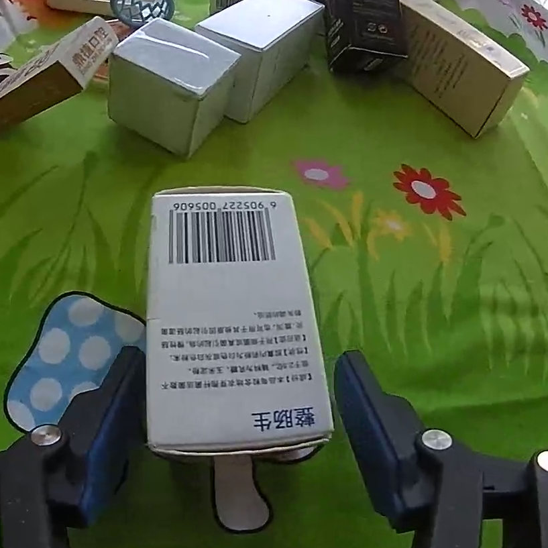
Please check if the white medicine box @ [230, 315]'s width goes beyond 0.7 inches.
Yep
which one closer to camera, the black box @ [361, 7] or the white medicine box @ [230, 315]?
The white medicine box
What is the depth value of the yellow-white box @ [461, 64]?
7.7 inches
